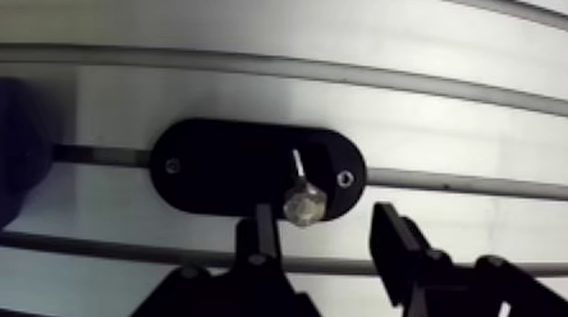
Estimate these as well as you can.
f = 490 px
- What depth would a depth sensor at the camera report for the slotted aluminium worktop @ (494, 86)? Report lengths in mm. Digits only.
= 246
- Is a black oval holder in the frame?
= yes
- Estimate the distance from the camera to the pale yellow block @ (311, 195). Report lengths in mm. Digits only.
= not in this picture
